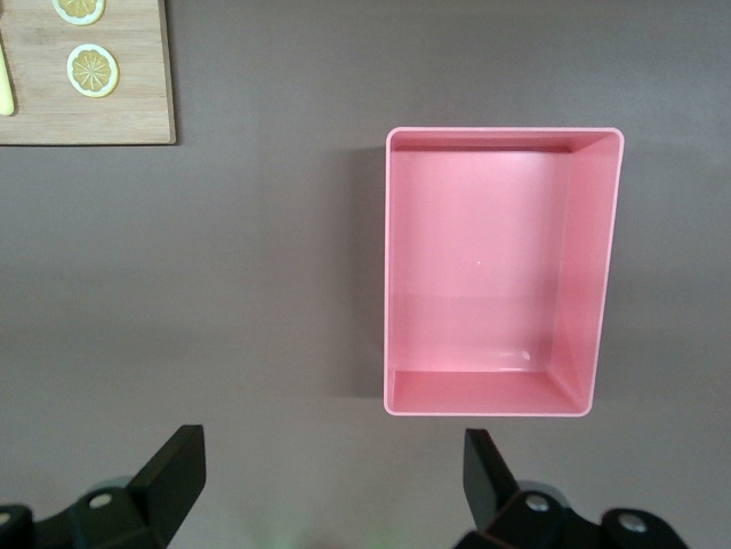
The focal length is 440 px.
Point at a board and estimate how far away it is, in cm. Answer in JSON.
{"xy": [125, 69], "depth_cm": 52.3}
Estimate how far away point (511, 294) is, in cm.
57.9
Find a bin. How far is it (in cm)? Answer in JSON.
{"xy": [595, 275], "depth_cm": 48.8}
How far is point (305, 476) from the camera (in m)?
0.648
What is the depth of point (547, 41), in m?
0.514
